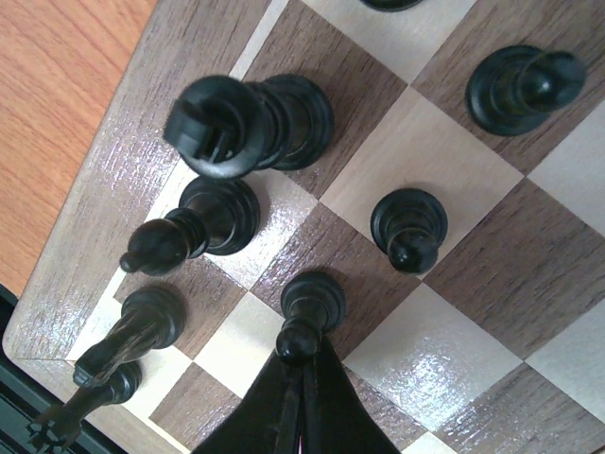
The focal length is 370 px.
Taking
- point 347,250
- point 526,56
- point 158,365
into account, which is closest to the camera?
point 526,56

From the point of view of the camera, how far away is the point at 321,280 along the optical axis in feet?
0.28

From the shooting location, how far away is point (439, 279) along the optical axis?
0.274ft

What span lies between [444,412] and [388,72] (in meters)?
0.08

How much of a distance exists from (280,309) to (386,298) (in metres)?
0.03

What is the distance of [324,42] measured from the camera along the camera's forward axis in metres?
0.07

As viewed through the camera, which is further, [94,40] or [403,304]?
[94,40]

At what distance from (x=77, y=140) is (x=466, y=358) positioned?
13.4 cm

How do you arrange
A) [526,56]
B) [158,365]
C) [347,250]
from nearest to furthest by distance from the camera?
[526,56] < [347,250] < [158,365]

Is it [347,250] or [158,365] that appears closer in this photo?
[347,250]

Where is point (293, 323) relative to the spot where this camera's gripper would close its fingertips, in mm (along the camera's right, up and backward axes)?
(-3, 14, 18)

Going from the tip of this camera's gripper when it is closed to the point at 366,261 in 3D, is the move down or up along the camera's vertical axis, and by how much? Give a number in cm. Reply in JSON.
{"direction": "up", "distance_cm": 2.6}

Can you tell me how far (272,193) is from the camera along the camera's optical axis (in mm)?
87

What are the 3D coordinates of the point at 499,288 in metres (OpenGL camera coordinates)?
(0.043, -0.014, -0.081)

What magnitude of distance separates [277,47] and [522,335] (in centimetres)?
8.3

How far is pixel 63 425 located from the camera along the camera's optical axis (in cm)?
9.0

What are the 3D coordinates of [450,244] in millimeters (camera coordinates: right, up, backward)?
(32, -4, -81)

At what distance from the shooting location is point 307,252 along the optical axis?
8.9 cm

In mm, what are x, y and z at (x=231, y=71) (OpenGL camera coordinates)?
(-16, 34, -81)

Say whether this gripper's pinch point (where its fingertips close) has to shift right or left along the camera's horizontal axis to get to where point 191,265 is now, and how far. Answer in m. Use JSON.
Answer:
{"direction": "left", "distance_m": 0.030}

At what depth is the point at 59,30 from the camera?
11.3 cm

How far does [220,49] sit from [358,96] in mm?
32

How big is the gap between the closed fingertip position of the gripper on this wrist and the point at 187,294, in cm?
3.6

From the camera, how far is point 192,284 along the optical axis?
9.9 cm

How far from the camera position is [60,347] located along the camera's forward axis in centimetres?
11.8

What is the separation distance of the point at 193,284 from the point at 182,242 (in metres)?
0.04
